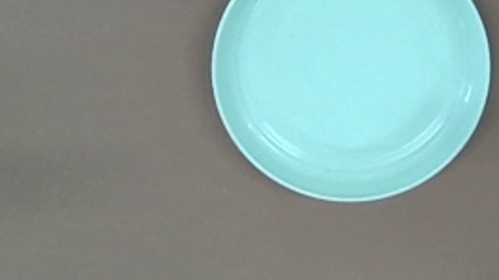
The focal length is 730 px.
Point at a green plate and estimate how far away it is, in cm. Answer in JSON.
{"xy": [349, 70], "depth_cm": 53.8}
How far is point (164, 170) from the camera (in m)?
0.563
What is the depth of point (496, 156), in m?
0.561
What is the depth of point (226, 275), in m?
0.588
